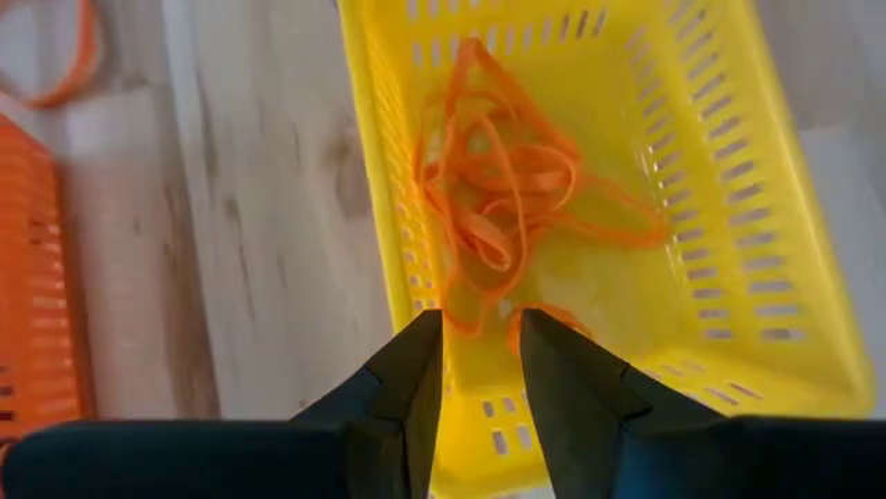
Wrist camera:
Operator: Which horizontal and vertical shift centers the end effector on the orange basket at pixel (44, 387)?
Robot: left 0.139 m and down 0.034 m
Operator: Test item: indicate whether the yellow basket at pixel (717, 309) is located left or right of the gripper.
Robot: right
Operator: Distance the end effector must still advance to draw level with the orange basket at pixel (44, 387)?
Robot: 0.023 m
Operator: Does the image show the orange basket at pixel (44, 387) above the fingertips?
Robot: no
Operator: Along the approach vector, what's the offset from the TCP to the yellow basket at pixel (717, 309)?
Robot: 0.040 m
